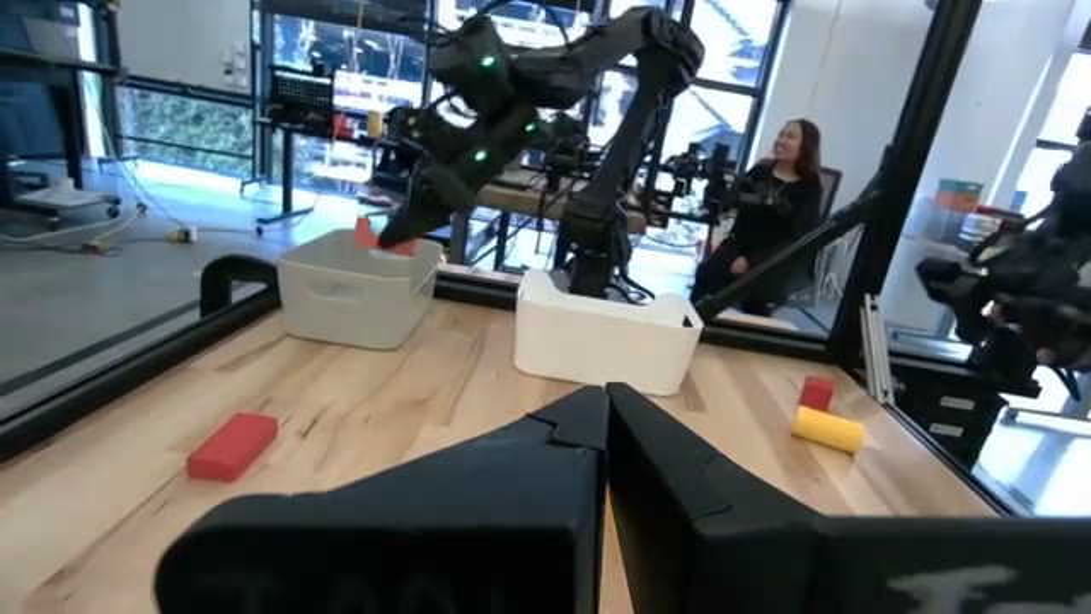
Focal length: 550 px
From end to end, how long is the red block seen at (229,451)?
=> 59 mm
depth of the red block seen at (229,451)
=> 373 mm
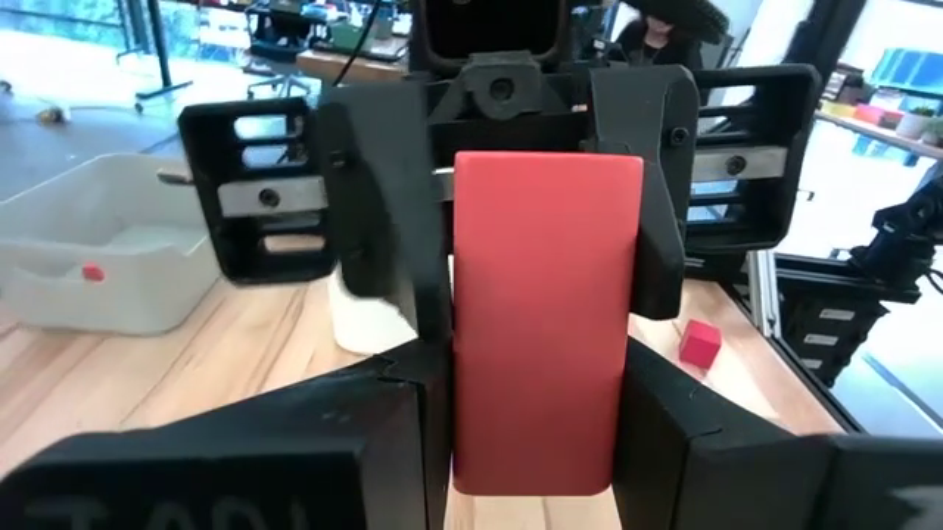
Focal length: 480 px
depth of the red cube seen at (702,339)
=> 447 mm
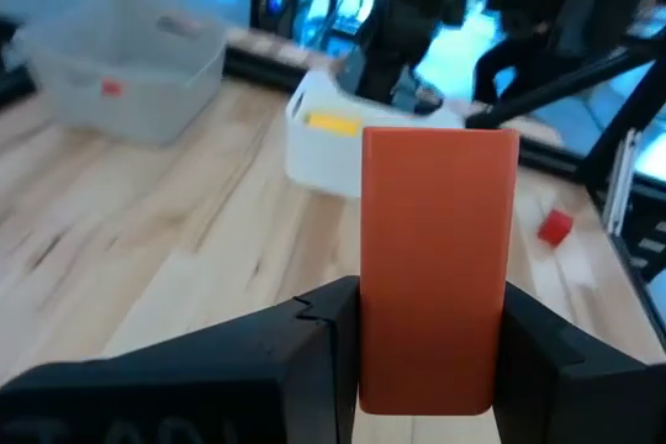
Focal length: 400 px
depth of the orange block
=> 83 mm
